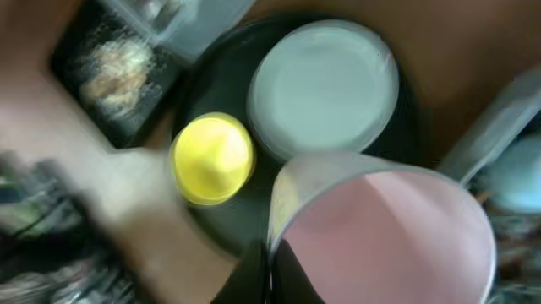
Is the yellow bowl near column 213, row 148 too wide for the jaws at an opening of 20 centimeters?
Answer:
No
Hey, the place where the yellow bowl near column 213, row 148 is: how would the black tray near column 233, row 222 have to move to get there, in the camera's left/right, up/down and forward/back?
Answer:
Left: 3.3 centimeters, up: 11.0 centimeters, forward: 1.7 centimeters
